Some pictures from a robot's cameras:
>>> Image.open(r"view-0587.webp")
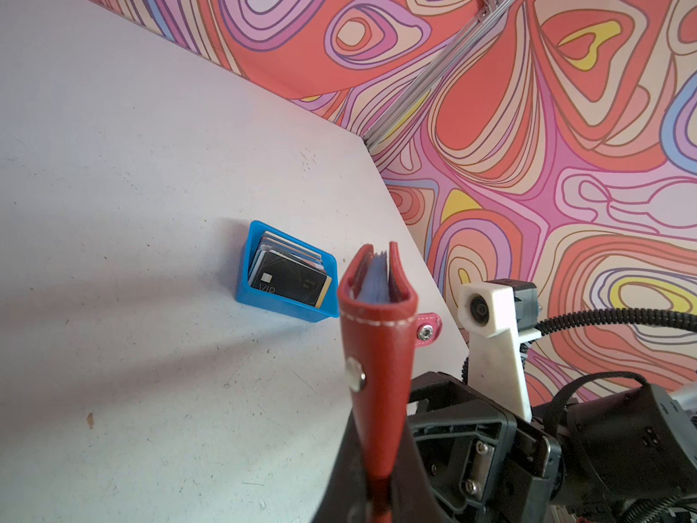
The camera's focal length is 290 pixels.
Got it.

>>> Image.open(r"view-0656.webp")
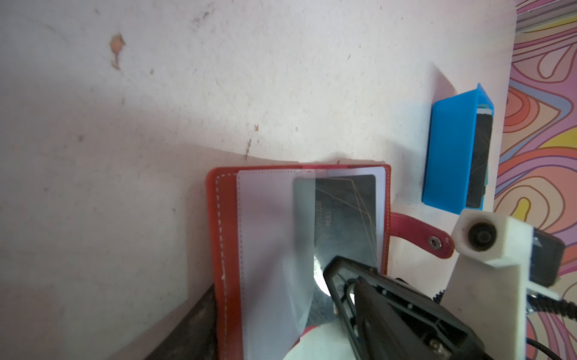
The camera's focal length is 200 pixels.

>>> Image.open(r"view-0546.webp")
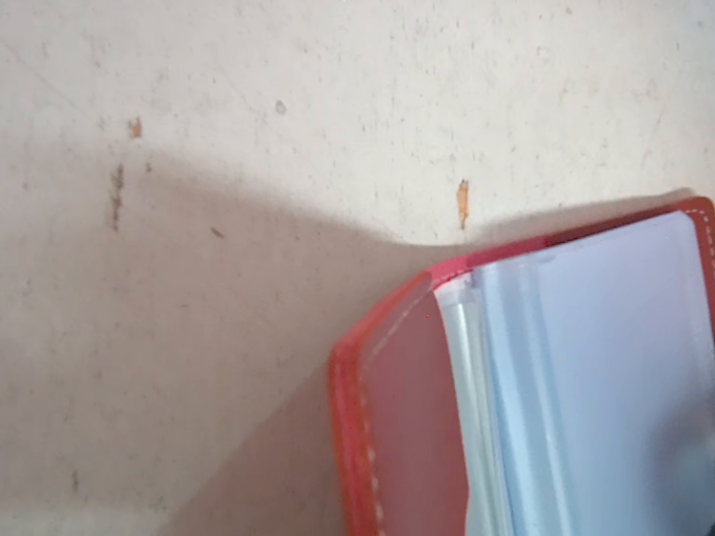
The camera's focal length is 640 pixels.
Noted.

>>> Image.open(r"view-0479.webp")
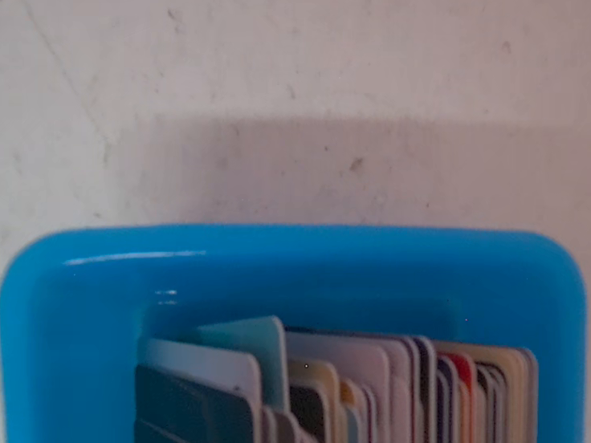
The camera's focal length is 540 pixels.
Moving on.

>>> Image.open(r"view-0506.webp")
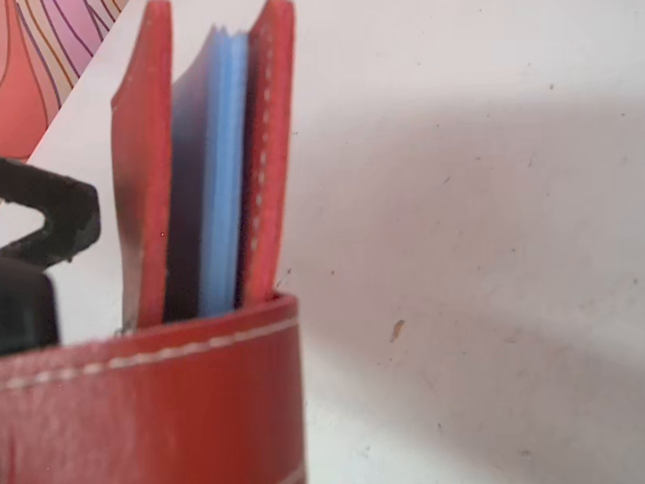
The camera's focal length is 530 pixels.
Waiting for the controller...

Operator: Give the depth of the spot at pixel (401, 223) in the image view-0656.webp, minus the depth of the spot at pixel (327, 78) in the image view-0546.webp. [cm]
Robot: 5.3 cm
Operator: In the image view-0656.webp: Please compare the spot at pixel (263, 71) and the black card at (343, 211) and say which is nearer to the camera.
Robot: the spot at pixel (263, 71)
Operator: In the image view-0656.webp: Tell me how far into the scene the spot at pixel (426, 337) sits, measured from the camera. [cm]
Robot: 11.6 cm
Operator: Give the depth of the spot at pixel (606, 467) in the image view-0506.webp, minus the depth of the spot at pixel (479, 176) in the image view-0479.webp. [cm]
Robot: 6.6 cm
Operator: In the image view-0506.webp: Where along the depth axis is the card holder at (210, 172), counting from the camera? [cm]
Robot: 7.0 cm
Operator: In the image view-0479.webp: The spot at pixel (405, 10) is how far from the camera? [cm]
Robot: 13.4 cm
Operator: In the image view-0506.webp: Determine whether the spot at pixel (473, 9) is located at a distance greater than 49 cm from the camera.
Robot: no
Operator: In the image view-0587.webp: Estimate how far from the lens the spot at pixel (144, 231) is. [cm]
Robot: 31.4 cm
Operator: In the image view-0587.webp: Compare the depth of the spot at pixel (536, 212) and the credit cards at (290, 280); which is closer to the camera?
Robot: the credit cards at (290, 280)
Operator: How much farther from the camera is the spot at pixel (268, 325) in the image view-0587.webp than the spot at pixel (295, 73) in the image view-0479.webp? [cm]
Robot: 22.3 cm
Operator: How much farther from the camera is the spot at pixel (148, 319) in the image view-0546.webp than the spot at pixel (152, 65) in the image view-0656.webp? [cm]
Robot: 3.5 cm
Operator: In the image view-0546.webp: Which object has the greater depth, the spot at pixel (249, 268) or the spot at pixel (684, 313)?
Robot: the spot at pixel (684, 313)
